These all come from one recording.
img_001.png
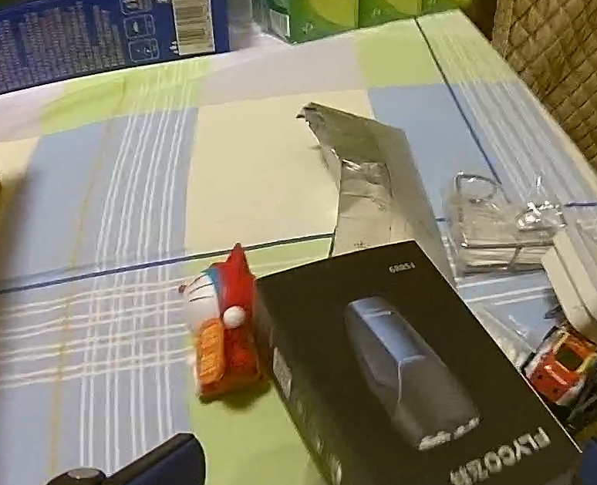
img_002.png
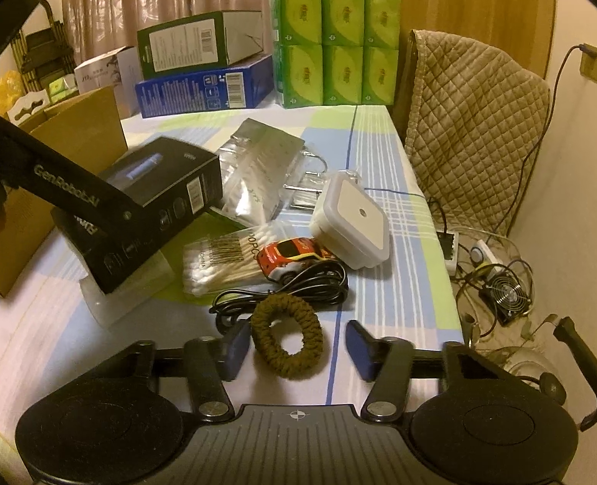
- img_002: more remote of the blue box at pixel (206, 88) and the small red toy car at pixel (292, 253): The blue box.
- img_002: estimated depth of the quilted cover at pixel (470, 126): 22.9 inches.
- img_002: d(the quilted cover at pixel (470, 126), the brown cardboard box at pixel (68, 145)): 32.3 inches.
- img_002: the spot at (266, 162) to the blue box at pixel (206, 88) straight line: 13.8 inches.
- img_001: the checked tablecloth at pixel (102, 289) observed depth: 13.7 inches.
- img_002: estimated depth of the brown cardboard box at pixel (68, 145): 11.4 inches.
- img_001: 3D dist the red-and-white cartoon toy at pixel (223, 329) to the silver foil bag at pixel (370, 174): 4.8 inches.
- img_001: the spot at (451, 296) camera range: 9.4 inches.
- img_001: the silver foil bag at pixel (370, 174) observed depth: 12.8 inches.
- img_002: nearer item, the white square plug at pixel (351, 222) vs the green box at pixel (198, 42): The white square plug.
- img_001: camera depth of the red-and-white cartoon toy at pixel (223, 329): 10.7 inches.
